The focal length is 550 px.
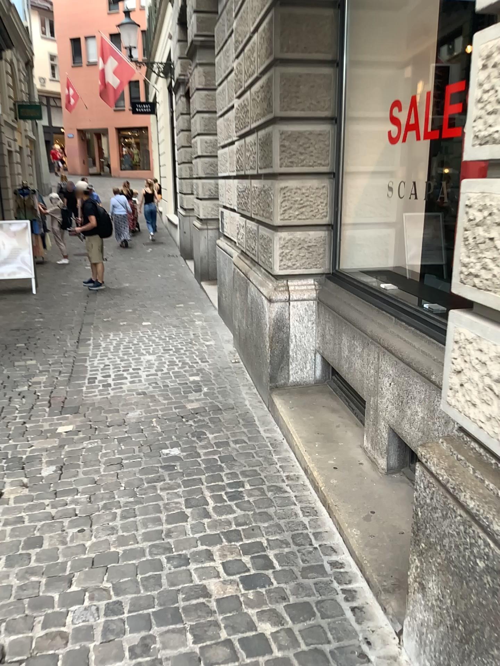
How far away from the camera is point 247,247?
4227 millimetres

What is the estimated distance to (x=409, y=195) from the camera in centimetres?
368

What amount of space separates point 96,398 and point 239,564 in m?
2.21

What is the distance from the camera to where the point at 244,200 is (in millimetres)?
4156

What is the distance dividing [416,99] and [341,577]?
6.71 feet

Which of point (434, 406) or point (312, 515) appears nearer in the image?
point (434, 406)

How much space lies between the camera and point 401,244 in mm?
3773

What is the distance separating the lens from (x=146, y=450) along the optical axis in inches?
124

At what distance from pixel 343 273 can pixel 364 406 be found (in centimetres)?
100

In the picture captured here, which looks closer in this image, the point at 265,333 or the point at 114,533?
the point at 114,533

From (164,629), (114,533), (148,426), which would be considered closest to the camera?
(164,629)

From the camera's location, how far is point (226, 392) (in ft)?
13.3

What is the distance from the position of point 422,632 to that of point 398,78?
10.1 feet

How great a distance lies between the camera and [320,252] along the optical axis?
3568mm

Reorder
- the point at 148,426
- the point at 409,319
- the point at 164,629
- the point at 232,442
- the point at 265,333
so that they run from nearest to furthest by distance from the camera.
the point at 164,629, the point at 409,319, the point at 232,442, the point at 148,426, the point at 265,333

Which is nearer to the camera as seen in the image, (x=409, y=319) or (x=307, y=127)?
(x=409, y=319)

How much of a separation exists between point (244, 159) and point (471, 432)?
306 cm

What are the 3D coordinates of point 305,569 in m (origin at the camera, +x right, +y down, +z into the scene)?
(0.21, 0.92, 2.08)

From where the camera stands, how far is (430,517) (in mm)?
1498

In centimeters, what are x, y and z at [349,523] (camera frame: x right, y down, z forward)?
(42, 82, 230)

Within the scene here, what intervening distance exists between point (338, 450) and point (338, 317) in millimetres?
813

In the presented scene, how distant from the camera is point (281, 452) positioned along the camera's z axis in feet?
10.0

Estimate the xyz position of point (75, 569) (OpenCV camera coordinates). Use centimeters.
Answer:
(-66, 92, 209)
